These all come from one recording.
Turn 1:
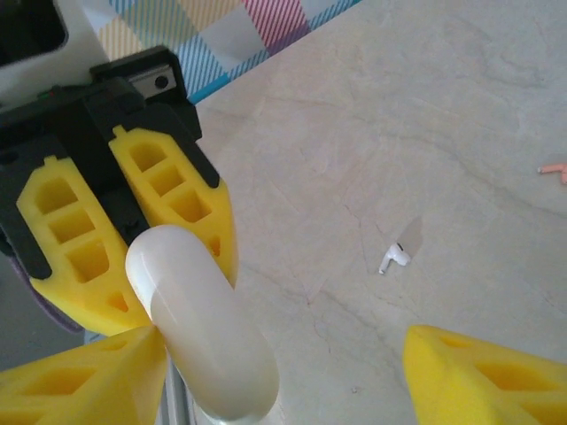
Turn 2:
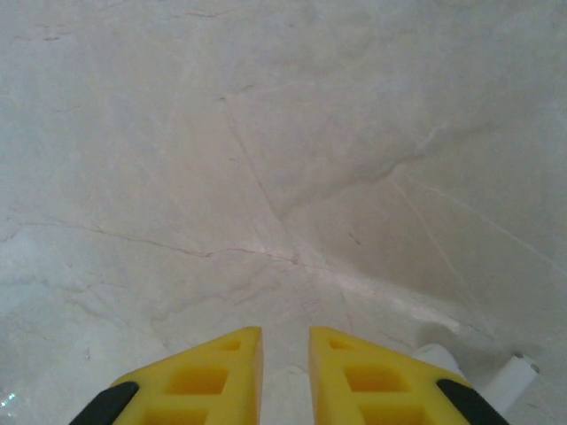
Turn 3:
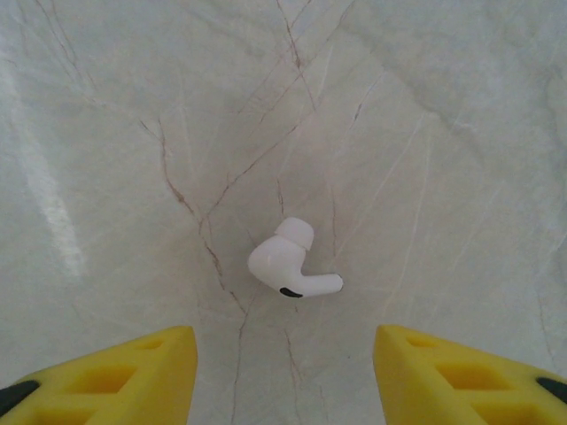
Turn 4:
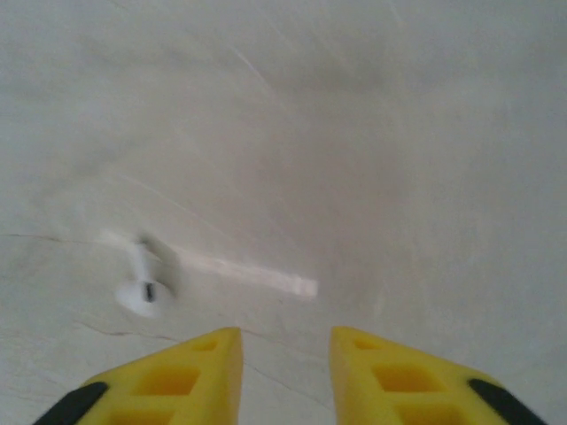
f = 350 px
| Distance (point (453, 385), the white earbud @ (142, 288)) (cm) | 13.3 |
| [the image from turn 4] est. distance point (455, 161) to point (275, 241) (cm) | 7.1 |
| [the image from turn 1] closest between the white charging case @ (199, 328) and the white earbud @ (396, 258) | white charging case |
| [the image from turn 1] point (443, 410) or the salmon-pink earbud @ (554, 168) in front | point (443, 410) |
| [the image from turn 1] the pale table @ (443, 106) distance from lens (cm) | 39.7 |
